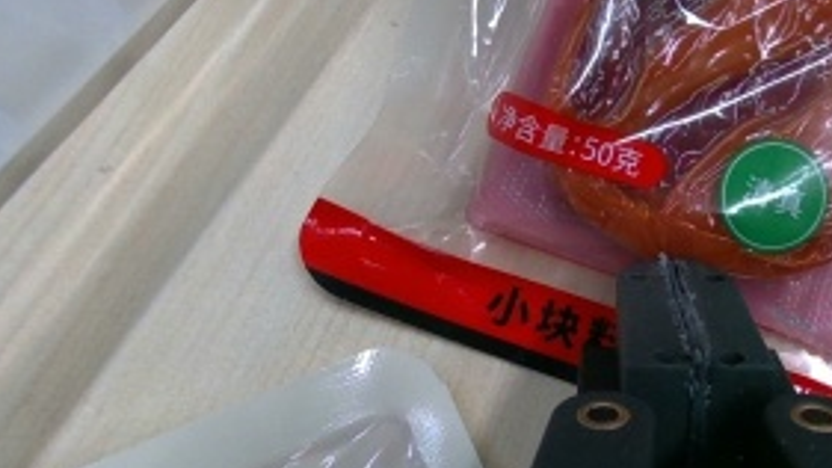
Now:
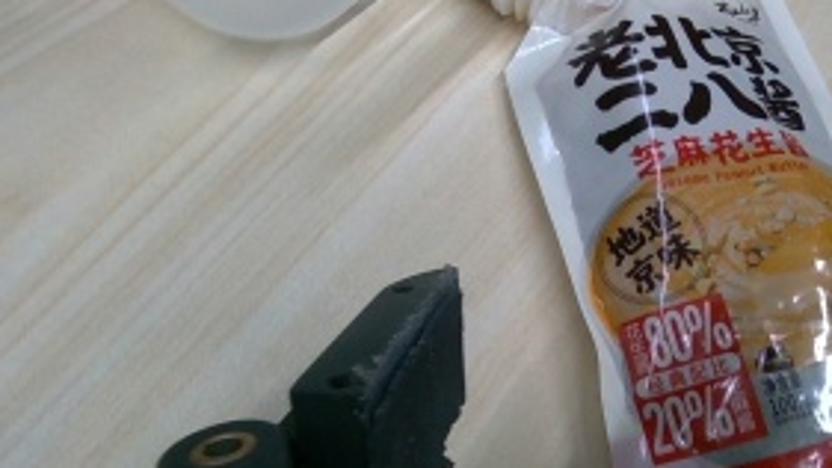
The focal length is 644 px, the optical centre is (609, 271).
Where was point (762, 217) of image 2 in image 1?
out of view
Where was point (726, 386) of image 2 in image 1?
out of view
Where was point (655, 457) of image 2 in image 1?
out of view
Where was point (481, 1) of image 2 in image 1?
out of view
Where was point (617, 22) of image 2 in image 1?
out of view
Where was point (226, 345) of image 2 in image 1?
out of view
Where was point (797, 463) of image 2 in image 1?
out of view
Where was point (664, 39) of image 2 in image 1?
out of view
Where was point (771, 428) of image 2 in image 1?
out of view
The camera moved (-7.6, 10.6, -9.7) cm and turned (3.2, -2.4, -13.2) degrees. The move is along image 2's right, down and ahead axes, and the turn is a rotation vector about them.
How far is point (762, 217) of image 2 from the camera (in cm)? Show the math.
Same point in image 1: out of view, so can't triangulate
Depth ≈ 14.1 cm
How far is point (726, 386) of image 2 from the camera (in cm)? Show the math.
Same point in image 1: out of view, so can't triangulate
Depth ≈ 12.7 cm
